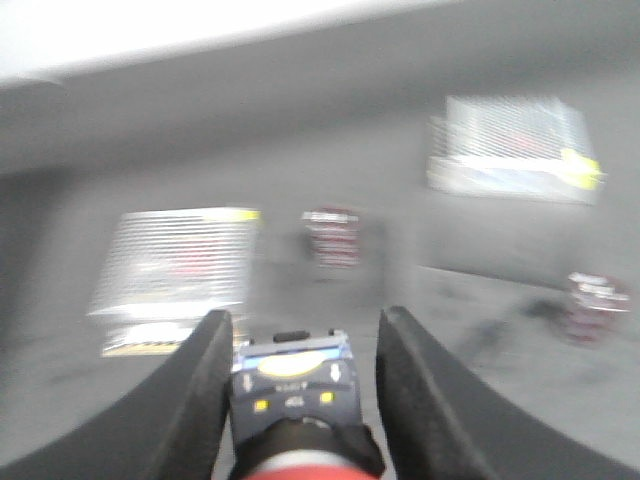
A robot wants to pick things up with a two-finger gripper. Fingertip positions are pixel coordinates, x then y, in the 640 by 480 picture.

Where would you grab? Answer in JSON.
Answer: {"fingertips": [[305, 244], [364, 245]]}

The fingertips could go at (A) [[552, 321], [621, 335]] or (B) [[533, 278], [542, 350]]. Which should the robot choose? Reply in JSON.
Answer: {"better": "A", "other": "misses"}

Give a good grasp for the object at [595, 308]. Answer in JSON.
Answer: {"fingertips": [[546, 298], [626, 335]]}

